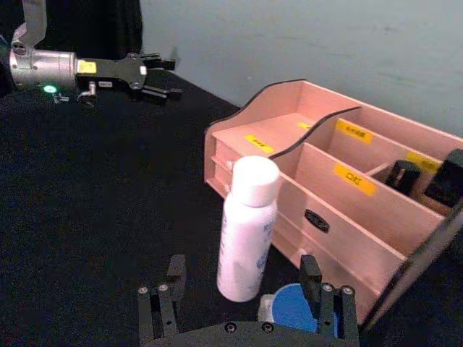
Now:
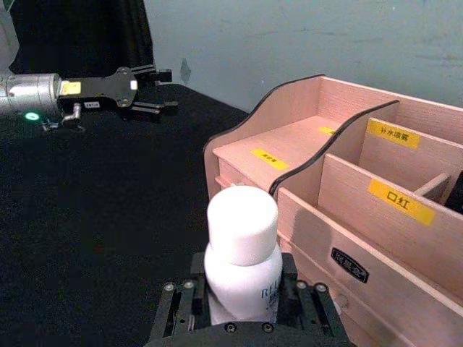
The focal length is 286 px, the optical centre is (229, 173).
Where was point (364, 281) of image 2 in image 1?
[326, 232]
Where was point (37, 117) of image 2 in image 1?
[54, 90]
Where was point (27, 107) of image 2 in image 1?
[47, 80]
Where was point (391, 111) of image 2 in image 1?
[355, 114]
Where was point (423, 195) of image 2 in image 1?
[371, 176]
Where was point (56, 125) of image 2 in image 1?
[67, 99]
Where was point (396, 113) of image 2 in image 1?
[358, 116]
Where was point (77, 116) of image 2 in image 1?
[93, 92]
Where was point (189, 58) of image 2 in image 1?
[180, 48]
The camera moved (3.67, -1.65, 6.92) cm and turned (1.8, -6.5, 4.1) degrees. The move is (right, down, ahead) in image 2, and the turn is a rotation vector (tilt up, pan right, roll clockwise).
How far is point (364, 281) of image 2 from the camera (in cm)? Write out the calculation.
Match in image 1: (326, 232)
Lens distortion: small
Without the rotation = (326, 232) rotated by (-1.8, 6.5, -4.1) degrees = (369, 236)
Parallax in y = 236 − 281 = -45 px
Pixels from centre = 236 − 173 = 63 px
Depth = (focal length × move down − pixels from centre × move ahead) / parallax = (286 × (-1.65) − 63 × 6.92) / (-45) = (-471.9 − 435.96) / (-45) = -907.86 / (-45) = 20.2 cm
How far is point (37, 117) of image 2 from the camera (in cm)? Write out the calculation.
Match in image 1: (54, 90)
Lens distortion: small
Without the rotation = (54, 90) rotated by (-1.8, 6.5, -4.1) degrees = (92, 115)
Parallax in x = 92 − 37 = 55 px
Pixels from centre = 92 − 229 = -137 px
Depth = (focal length × move right − pixels from centre × move ahead) / parallax = (286 × 3.67 − (-137) × 6.92) / 55 = (1049.62 − (-948.04)) / 55 = 1997.66 / 55 = 36.3 cm
